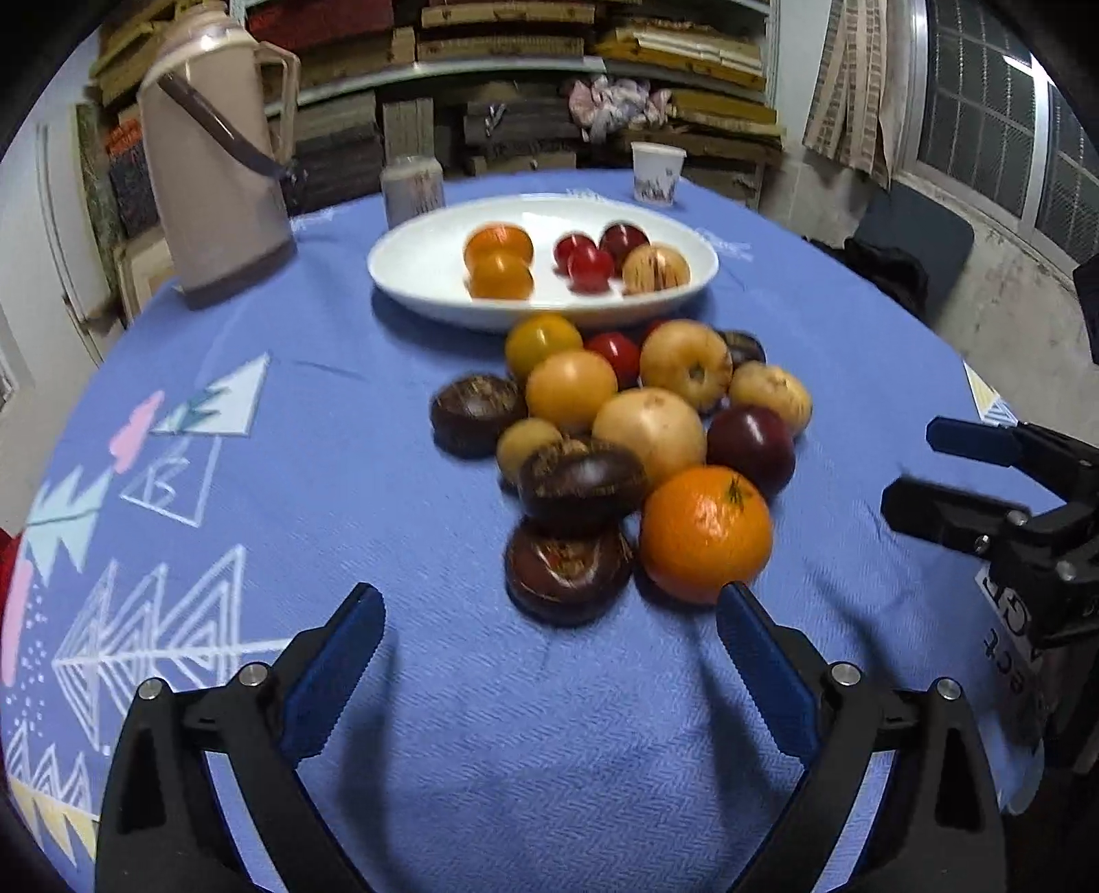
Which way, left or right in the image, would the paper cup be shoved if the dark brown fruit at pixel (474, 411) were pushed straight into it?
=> right
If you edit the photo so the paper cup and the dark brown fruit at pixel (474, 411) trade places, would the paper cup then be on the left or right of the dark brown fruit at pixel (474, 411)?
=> left
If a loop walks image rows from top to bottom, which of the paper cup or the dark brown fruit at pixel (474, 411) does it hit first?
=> the paper cup
